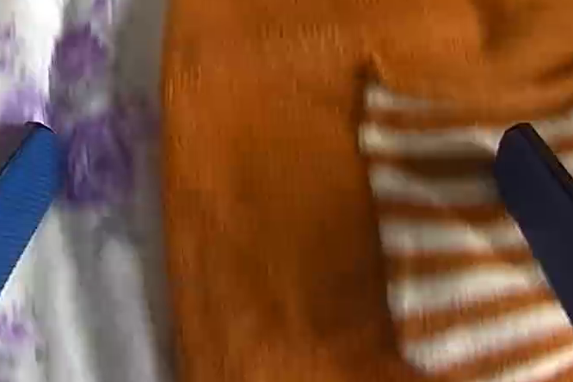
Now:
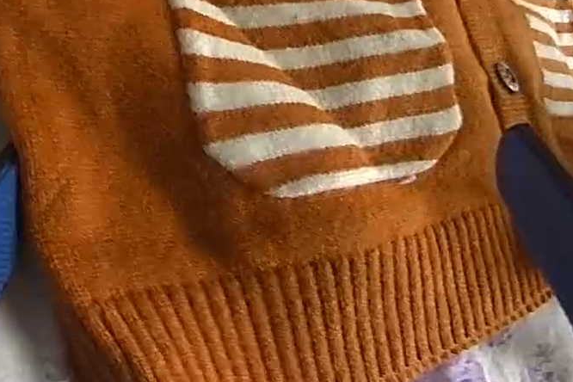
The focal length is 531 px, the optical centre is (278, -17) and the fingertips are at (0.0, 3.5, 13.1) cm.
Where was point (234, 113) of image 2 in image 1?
[434, 305]
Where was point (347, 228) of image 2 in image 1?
out of view
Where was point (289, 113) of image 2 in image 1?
[495, 298]
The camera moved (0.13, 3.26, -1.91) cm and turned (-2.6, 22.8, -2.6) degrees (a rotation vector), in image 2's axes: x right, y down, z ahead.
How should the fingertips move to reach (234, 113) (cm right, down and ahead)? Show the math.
Match in image 1: (434, 305)
Lens distortion: too large to triangulate
Depth by eye ≈ 11.6 cm
Right of the camera = (x - centre x) * depth / focal length = (234 - 278) * 11.6 / 531 = -1.0 cm
Down from the camera = (y - centre y) * depth / focal length = (113 - (-17)) * 11.6 / 531 = 2.8 cm
From the fingertips = (right, down, depth) - fingertips = (-1.0, 2.8, 11.6) - (0.0, 3.5, 13.1) = (-1.0, -0.7, -1.5) cm
Between the fingers? yes
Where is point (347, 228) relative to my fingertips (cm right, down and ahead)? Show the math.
Match in image 1: out of view, so can't triangulate
Depth by eye ≈ 11.3 cm
Right of the camera ≈ 1.6 cm
Down from the camera ≈ 5.7 cm
From the fingertips = (right, down, depth) - fingertips = (1.6, 5.7, 11.3) - (0.0, 3.5, 13.1) = (1.6, 2.2, -1.8) cm
Between the fingers? maybe
